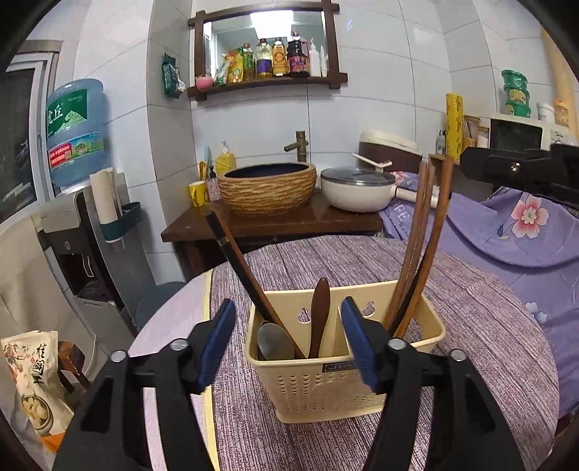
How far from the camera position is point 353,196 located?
69.4 centimetres

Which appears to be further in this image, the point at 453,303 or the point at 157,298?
the point at 157,298

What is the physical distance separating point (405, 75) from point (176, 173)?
126.5 cm

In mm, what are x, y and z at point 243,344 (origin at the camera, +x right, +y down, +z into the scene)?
(-69, 152, 307)

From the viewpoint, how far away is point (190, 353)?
2.72 inches

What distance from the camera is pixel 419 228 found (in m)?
0.169

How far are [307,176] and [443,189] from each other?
25.09 inches

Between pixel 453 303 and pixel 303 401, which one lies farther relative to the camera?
pixel 453 303

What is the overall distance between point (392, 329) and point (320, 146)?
1.023 metres

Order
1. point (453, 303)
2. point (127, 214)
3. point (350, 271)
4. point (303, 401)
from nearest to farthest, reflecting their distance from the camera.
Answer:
point (303, 401) → point (453, 303) → point (350, 271) → point (127, 214)

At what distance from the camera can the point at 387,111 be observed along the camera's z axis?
0.927m

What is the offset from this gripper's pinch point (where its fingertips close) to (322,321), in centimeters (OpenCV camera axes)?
(2.9, 3.1, 4.9)

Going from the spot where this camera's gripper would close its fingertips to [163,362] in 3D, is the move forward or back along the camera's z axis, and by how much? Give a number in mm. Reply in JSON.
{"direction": "back", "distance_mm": 71}

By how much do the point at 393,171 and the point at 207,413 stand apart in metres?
0.985

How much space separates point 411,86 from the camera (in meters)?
0.841

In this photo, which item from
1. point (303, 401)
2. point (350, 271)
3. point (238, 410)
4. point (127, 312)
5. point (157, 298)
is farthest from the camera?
point (157, 298)

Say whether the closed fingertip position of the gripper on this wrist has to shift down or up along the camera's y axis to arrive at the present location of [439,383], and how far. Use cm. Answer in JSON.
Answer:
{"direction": "down", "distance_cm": 1.7}

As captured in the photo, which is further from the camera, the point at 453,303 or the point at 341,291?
the point at 453,303

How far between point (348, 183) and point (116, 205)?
760 mm

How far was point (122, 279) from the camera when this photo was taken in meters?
0.667

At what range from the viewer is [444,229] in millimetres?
612

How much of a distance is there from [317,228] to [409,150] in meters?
0.573

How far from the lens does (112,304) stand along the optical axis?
601 mm

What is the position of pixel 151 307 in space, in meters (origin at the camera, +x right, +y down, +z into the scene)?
(-0.544, 0.251, 0.732)

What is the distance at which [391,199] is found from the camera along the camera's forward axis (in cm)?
71.9

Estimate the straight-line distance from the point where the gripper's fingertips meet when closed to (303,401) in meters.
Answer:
0.109

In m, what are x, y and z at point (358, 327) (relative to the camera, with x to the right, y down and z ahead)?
(0.030, 0.036, 0.088)
